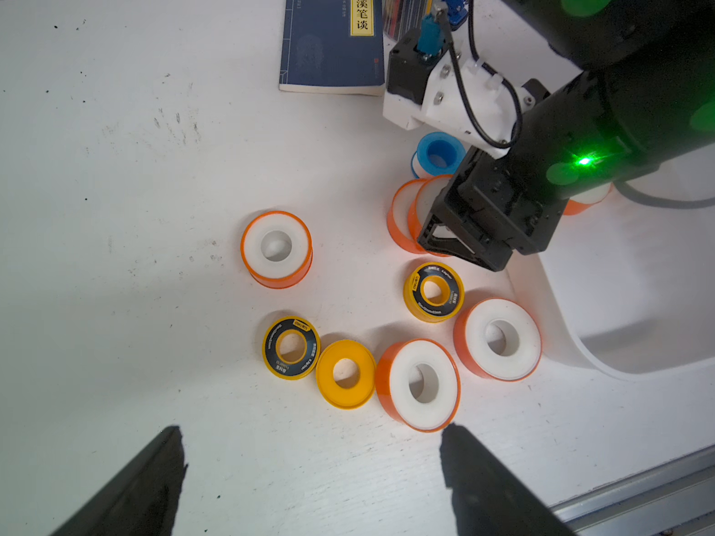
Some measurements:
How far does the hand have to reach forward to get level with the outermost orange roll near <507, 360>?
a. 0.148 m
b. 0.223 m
a
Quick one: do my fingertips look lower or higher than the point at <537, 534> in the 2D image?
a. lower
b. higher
b
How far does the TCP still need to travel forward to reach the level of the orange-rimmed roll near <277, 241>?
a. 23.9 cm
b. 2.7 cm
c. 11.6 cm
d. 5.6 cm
a
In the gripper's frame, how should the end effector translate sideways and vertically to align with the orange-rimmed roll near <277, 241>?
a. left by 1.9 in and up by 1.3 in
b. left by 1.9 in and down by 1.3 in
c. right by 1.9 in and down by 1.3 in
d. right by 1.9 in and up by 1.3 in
b
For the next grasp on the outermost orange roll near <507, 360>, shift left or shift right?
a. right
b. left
a
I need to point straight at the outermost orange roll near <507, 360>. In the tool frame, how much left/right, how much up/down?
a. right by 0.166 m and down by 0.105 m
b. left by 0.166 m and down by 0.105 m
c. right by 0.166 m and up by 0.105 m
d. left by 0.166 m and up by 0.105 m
a
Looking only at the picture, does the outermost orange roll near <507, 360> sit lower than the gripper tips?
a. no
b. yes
a
